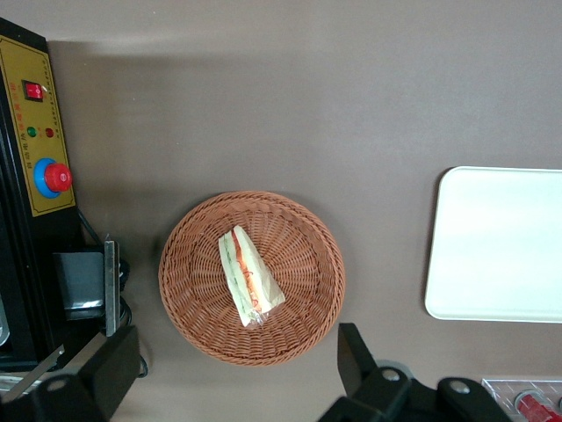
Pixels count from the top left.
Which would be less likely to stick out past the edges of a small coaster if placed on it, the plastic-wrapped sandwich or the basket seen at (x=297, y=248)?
The plastic-wrapped sandwich.
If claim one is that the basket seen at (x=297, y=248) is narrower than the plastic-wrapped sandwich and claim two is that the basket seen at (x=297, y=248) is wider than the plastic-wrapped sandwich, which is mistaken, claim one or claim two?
Claim one.
